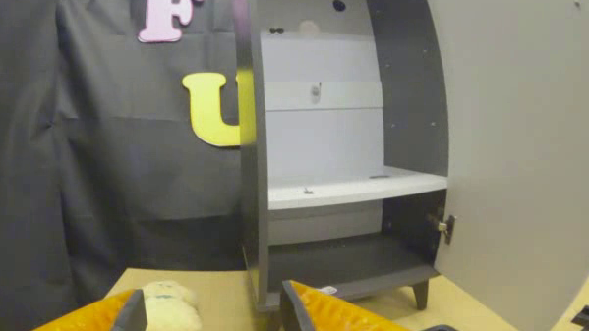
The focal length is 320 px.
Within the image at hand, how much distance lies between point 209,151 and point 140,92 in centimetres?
34.7

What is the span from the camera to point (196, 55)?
1.066 m

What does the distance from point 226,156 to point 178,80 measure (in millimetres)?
362

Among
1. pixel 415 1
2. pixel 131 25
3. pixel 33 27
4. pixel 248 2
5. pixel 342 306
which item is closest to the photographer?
pixel 342 306

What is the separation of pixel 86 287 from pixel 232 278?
598 mm

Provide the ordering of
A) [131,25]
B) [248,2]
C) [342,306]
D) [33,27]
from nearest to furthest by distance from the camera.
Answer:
1. [342,306]
2. [248,2]
3. [33,27]
4. [131,25]

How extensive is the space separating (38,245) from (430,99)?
3.783 ft

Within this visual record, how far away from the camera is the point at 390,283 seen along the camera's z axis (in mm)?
537

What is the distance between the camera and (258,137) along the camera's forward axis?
1.428 feet

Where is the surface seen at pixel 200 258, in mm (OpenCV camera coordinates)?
(-321, 395, 1069)

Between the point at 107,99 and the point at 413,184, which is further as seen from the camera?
the point at 107,99

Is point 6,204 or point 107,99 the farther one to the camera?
point 107,99

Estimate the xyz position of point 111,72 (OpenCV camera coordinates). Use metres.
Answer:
(-0.636, -0.373, 0.927)

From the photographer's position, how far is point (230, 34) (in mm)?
1122

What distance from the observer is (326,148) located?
2.520 ft

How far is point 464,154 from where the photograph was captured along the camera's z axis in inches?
19.71

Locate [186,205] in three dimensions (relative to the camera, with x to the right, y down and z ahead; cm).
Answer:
(-36.6, 16.5, 103.8)

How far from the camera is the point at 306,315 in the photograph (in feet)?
0.441

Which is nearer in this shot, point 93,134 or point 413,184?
point 413,184

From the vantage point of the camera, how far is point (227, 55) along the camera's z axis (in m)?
1.114

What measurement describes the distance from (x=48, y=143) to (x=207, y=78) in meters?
0.644

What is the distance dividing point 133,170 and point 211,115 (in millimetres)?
360

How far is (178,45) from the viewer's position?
1039 mm
